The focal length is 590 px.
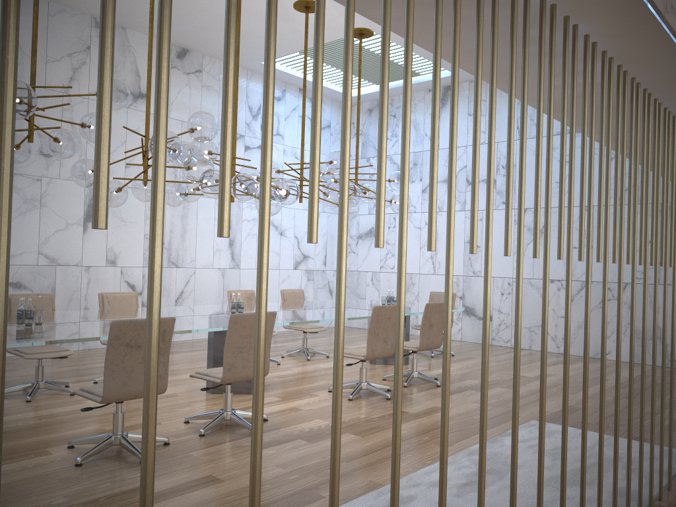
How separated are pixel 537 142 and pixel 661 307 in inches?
318

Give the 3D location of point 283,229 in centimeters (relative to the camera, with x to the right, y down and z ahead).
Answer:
(-110, -48, 1178)

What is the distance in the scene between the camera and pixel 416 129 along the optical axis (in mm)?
12046

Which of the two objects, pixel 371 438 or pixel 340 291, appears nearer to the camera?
pixel 340 291

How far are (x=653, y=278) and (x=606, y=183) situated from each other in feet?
23.8

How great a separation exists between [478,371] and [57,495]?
5765 mm

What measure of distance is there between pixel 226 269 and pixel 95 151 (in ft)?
32.6

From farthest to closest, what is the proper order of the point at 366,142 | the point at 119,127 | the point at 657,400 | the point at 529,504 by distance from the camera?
the point at 366,142, the point at 119,127, the point at 657,400, the point at 529,504

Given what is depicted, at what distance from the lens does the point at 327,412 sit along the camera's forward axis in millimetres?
5571

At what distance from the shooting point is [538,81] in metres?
2.18

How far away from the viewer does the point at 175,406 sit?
5.61 metres

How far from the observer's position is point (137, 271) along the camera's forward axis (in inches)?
369

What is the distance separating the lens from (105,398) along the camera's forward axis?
3.95 m

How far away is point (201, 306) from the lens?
715cm

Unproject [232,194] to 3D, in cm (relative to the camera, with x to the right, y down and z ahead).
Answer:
(-104, -58, 578)

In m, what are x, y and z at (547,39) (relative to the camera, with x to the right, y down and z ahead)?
(0.98, -1.00, 2.74)

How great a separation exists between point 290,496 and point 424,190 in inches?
354

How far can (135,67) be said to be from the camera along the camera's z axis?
9312 millimetres

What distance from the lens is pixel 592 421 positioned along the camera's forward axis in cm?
555

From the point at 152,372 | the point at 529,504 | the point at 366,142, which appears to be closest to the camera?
the point at 152,372

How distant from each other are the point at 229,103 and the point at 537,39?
2.13 meters

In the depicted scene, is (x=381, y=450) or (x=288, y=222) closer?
(x=381, y=450)

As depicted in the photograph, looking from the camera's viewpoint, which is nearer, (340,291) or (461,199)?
(340,291)
